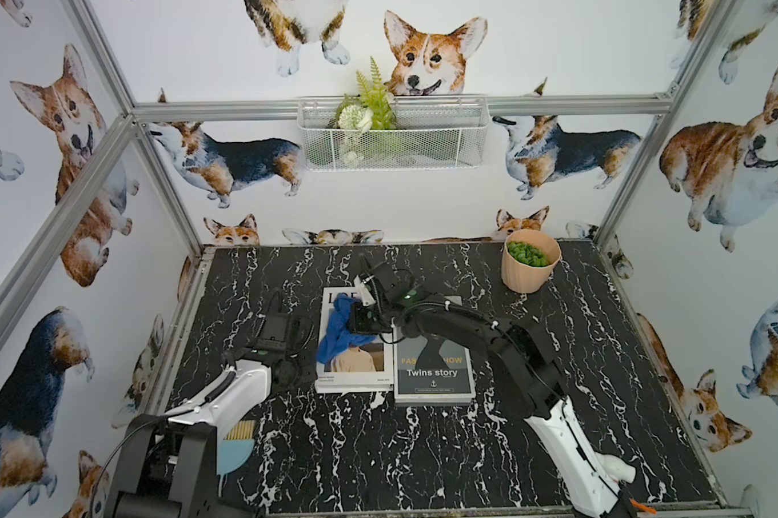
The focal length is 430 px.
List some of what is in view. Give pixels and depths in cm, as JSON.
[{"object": "beige pot with green plant", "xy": [530, 257], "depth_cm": 105.3}]
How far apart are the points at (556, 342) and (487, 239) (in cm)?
38.5
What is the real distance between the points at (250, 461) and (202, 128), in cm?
74.5
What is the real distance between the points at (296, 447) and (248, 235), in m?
0.64
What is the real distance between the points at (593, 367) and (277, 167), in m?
0.90
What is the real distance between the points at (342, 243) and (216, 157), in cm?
40.8
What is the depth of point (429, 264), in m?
1.21
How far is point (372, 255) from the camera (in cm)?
122.4
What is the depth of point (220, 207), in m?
1.17
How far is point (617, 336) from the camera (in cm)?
104.0
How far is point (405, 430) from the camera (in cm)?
89.7
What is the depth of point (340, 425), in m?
0.90
